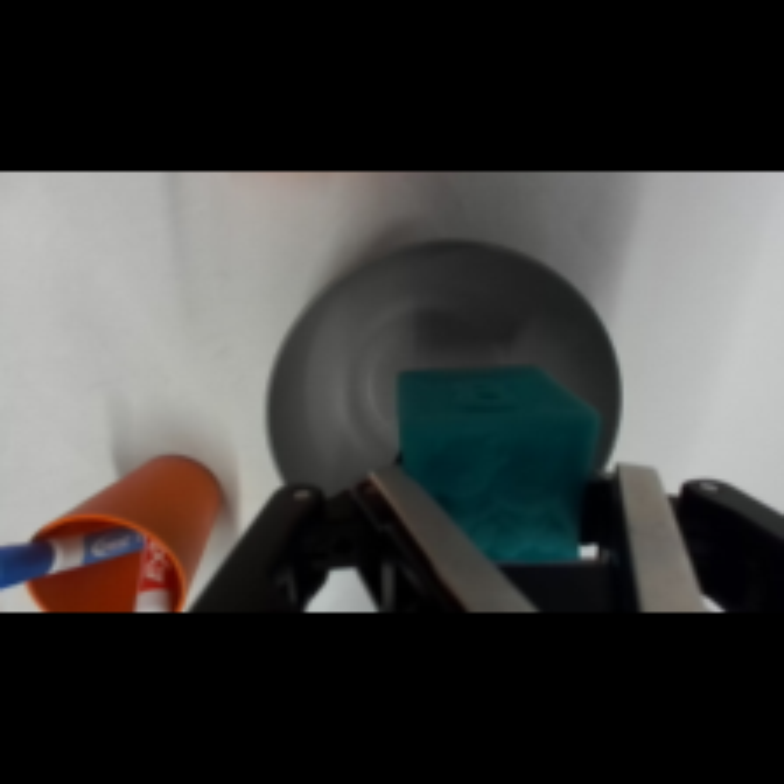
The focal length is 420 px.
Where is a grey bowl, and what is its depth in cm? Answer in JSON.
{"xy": [334, 421], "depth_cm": 25.0}
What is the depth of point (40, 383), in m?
0.257
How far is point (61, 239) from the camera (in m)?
0.234
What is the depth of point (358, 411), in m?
0.258
